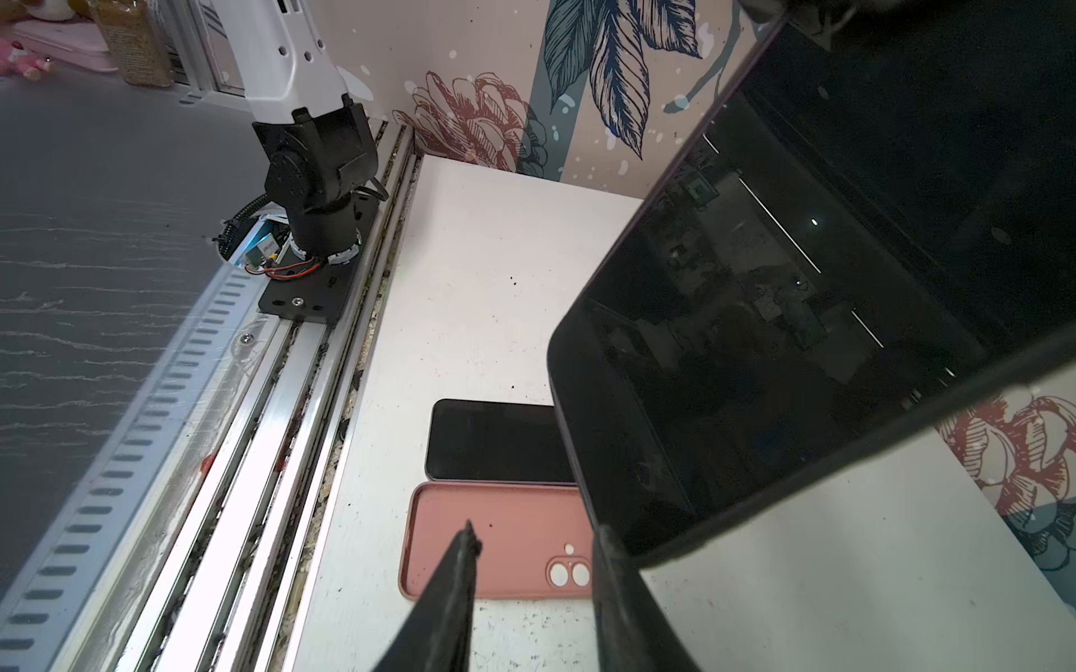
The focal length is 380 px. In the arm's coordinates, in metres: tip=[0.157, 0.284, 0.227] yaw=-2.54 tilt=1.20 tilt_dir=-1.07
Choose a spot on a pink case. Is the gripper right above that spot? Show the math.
Pink case: pixel (528, 521)
Going straight down, the gripper lands at: (449, 635)
Offset right in the picture ≈ 0.053 m
Offset up in the picture ≈ 0.070 m
Picture right, in the arm's axes = (cos(yaw), sin(yaw)) = (cos(-2.54), sin(-2.54)) = (-0.824, -0.566)
Picture up, in the arm's axes = (-sin(yaw), cos(yaw)) = (0.566, -0.824)
Move = offset right × picture right + offset up × picture up = 0.053 × (-0.824, -0.566) + 0.070 × (0.566, -0.824) = (-0.004, -0.088) m
New position = tip + move = (0.157, 0.284) + (-0.004, -0.088) = (0.153, 0.196) m
Distance to move = √((-0.004)² + (-0.088)²) = 0.088 m
Lined up (within 0.02 m)? 0.088 ≥ 0.02, so no
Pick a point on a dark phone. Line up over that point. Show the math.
Dark phone: pixel (491, 442)
Going straight down, the gripper lands at: (449, 635)
Offset right in the picture ≈ 0.018 m
Offset up in the picture ≈ 0.128 m
Picture right, in the arm's axes = (cos(yaw), sin(yaw)) = (cos(-2.54), sin(-2.54)) = (-0.824, -0.566)
Picture up, in the arm's axes = (-sin(yaw), cos(yaw)) = (0.566, -0.824)
Move = offset right × picture right + offset up × picture up = 0.018 × (-0.824, -0.566) + 0.128 × (0.566, -0.824) = (0.058, -0.116) m
New position = tip + move = (0.157, 0.284) + (0.058, -0.116) = (0.215, 0.168) m
Distance to move = √(0.058² + (-0.116)²) = 0.130 m
Already lined up (within 0.02 m)? 0.130 ≥ 0.02, so no
